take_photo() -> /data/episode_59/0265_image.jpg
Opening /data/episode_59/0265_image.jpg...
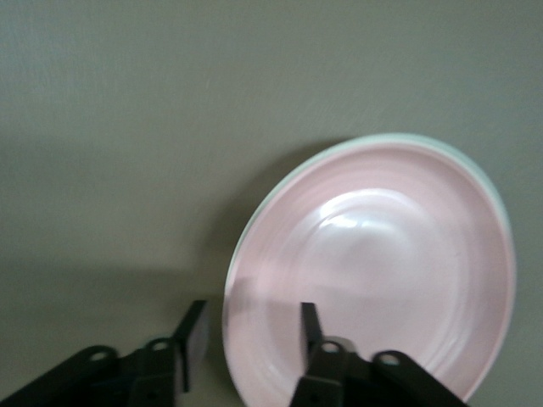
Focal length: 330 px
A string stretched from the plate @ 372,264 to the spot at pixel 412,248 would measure 2.9 centimetres.
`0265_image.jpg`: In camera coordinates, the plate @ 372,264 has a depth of 20.7 centimetres.
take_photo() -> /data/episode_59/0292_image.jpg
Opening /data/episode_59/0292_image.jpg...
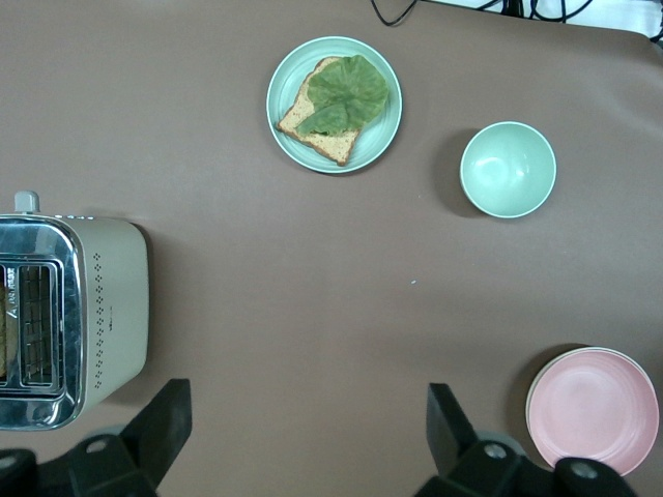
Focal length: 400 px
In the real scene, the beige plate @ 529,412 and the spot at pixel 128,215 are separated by 68.4 centimetres, point to point.
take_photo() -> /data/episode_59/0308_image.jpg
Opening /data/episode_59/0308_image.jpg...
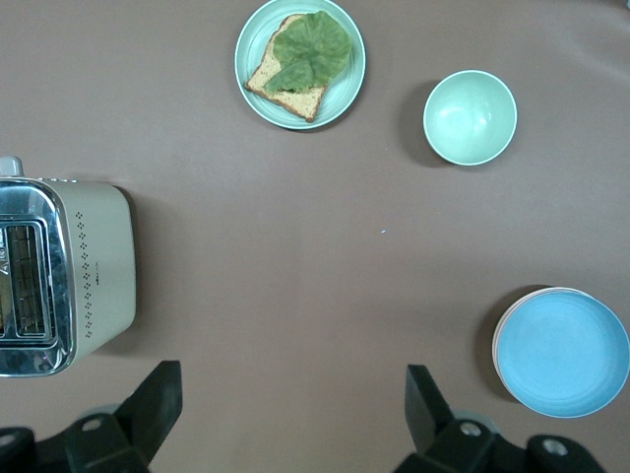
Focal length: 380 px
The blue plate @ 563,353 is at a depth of 61.4 centimetres.
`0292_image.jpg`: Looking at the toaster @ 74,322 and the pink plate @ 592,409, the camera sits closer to the toaster.
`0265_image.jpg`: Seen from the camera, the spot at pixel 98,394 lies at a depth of 10.3 centimetres.
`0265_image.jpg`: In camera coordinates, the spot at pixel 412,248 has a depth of 21.1 centimetres.
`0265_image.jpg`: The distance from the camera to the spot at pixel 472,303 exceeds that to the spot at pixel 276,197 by 5.4 centimetres.
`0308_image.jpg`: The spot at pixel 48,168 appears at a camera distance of 62.5 centimetres.
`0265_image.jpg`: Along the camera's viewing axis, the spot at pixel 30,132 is 16.9 centimetres out.
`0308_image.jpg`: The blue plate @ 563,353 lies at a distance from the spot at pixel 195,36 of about 77.8 centimetres.
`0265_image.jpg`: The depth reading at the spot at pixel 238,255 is 17.3 centimetres.
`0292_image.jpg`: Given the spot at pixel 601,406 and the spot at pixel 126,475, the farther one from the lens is the spot at pixel 601,406.
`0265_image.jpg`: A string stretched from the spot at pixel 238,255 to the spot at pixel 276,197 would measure 3.6 centimetres.
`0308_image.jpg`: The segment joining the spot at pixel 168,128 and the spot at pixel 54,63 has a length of 20.9 centimetres.
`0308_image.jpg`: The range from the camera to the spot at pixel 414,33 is 58.8 centimetres.
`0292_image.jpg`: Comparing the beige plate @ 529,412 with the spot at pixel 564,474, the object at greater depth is the beige plate @ 529,412.
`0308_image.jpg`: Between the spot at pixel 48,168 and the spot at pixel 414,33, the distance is 63.1 centimetres.
